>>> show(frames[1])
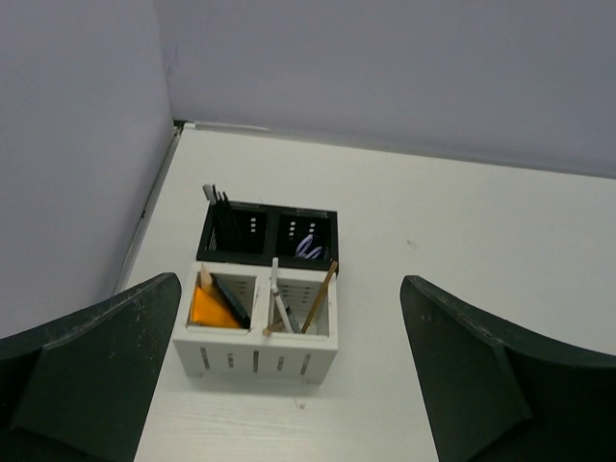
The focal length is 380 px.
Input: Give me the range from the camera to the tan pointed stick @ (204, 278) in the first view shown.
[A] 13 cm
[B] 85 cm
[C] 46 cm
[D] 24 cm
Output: C
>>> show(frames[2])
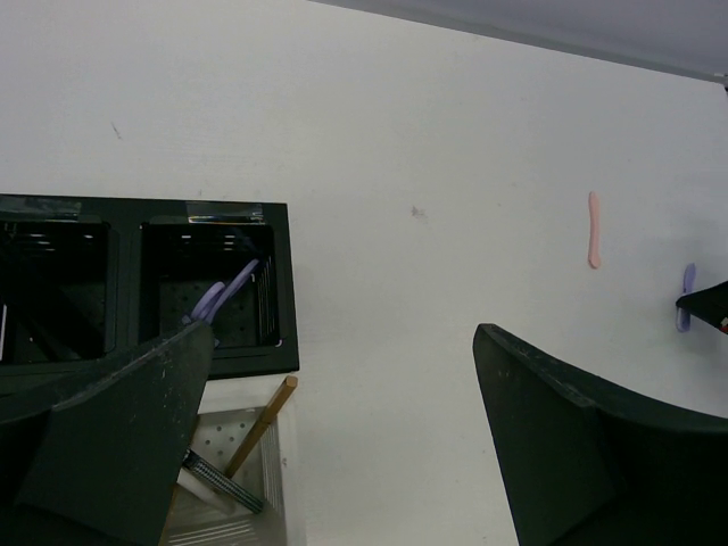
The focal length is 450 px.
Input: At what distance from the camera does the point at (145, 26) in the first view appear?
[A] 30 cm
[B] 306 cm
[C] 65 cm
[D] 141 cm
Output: C
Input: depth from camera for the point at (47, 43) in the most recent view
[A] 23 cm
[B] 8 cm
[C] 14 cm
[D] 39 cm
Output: D
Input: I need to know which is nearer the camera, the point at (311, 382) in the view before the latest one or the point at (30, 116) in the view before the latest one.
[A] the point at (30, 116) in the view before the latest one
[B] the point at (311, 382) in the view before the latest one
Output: A
